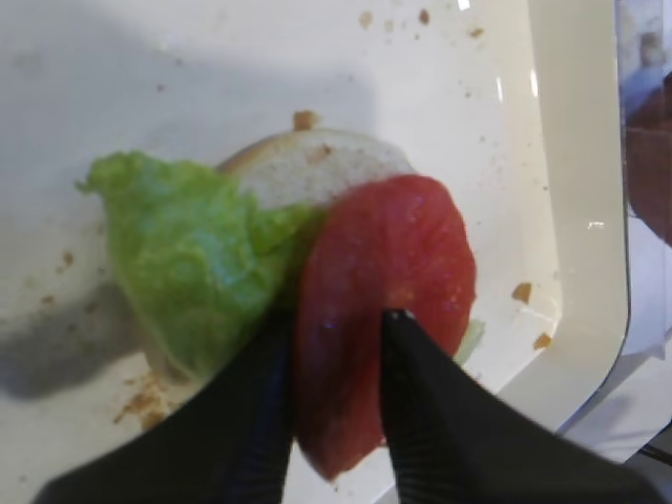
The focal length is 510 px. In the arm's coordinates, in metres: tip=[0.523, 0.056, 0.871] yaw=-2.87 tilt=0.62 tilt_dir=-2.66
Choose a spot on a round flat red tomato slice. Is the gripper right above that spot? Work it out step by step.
Round flat red tomato slice: at (382, 298)
Going straight down, the gripper lands at: (341, 346)
Gap right in the image ≈ 0.009 m
Gap up in the image ≈ 0.011 m
Image right, in the arm's axes = (cos(yaw), sin(yaw)) = (cos(-2.87), sin(-2.87)) = (-0.963, -0.268)
Image up, in the arm's axes = (-sin(yaw), cos(yaw)) = (0.268, -0.963)
Move = gap right × image right + gap up × image up = 0.009 × (-0.963, -0.268) + 0.011 × (0.268, -0.963) = (-0.006, -0.013) m
Target = tip + move = (0.523, 0.056) + (-0.006, -0.013) = (0.517, 0.043) m
Distance to move = √((-0.006)² + (-0.013)²) = 0.014 m
Lined up (within 0.02 m)? 0.014 < 0.02, so yes
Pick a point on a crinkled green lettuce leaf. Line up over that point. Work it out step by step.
Crinkled green lettuce leaf: at (185, 256)
Going straight down, the gripper lands at: (341, 346)
Gap right in the image ≈ -0.033 m
Gap up in the image ≈ 0.027 m
Image right, in the arm's axes = (cos(yaw), sin(yaw)) = (cos(-2.87), sin(-2.87)) = (-0.963, -0.268)
Image up, in the arm's axes = (-sin(yaw), cos(yaw)) = (0.268, -0.963)
Move = gap right × image right + gap up × image up = -0.033 × (-0.963, -0.268) + 0.027 × (0.268, -0.963) = (0.039, -0.017) m
Target = tip + move = (0.523, 0.056) + (0.039, -0.017) = (0.562, 0.039) m
Distance to move = √(0.039² + (-0.017)²) = 0.043 m
Lined up before the move (within 0.02 m)? 0.043 ≥ 0.02, so no
